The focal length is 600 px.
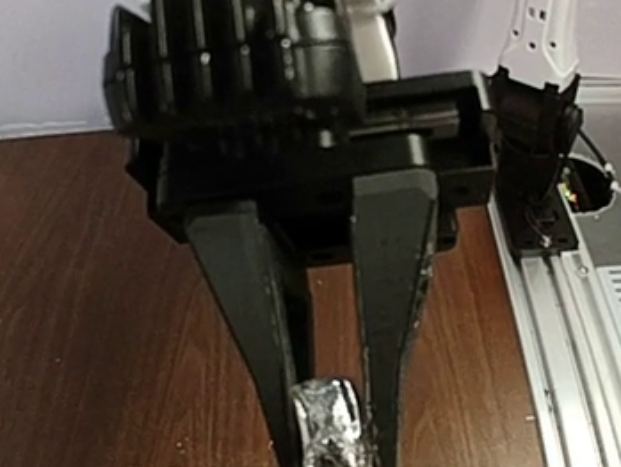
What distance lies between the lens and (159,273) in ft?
1.877

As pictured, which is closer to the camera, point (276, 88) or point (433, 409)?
point (276, 88)

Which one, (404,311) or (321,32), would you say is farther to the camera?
(404,311)

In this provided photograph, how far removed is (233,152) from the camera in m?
0.149

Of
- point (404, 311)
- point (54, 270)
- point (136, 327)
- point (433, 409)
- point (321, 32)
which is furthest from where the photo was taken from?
point (54, 270)

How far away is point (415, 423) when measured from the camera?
44.2 cm

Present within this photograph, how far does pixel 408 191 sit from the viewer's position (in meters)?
0.138

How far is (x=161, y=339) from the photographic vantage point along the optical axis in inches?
20.30

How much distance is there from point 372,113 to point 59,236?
1.819 feet

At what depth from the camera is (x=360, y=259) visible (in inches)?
5.53

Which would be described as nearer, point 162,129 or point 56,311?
point 162,129

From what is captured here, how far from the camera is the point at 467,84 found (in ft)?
0.473

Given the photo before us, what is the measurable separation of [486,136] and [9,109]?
830 mm

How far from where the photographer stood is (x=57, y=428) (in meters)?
0.455

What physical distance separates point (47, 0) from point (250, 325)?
27.79 inches

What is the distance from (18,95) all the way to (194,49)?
83.8cm

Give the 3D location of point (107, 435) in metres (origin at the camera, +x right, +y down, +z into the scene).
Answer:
(-0.165, 0.165, 0.451)

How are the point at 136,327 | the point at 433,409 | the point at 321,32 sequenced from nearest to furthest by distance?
the point at 321,32 < the point at 433,409 < the point at 136,327

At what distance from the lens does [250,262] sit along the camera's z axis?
0.144 metres

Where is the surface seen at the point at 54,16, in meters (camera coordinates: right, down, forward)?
(-0.337, -0.278, 0.699)

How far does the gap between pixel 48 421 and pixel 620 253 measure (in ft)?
1.788

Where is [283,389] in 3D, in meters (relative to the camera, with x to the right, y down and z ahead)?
(-0.007, 0.038, 0.141)

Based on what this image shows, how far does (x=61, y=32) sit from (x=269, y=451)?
1.943 feet
